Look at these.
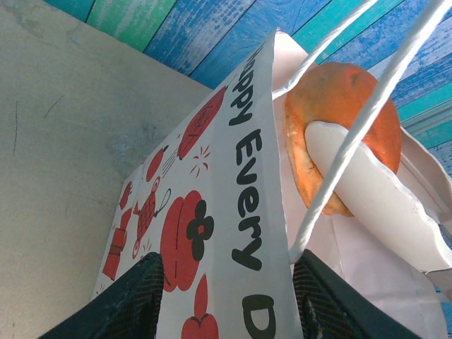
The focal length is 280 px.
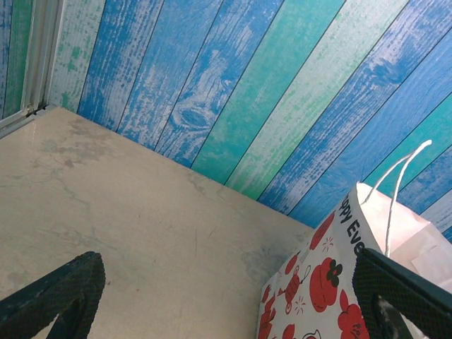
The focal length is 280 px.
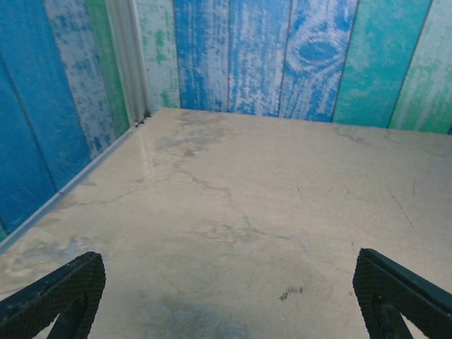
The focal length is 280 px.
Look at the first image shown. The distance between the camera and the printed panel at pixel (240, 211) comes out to 11.6 cm.
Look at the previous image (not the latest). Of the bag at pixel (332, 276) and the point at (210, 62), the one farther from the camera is the point at (210, 62).
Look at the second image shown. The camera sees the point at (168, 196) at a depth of 55.2 cm.
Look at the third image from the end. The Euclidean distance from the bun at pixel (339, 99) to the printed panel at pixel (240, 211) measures 8.2 cm.
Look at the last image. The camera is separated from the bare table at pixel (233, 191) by 32.3 cm.
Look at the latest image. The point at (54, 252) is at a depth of 25.0 cm.
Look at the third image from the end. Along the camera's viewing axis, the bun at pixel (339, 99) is 14.5 cm out.
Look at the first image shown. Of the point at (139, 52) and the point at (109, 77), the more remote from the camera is the point at (139, 52).
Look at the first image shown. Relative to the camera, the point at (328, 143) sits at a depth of 14.3 cm.
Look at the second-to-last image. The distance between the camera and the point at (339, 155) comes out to 63.4 cm.
